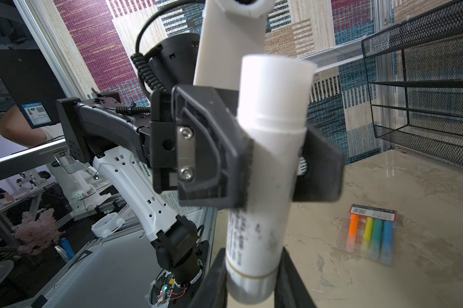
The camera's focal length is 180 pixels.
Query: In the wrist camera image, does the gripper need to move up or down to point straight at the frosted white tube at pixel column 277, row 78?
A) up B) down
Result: A) up
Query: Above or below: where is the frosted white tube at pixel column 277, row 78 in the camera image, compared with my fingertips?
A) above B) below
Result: A) above
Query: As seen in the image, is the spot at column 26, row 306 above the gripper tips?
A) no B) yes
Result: A) no
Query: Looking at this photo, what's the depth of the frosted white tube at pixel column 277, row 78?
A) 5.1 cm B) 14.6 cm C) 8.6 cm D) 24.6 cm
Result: A) 5.1 cm
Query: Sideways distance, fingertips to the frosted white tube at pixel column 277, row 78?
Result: 0.8 cm right
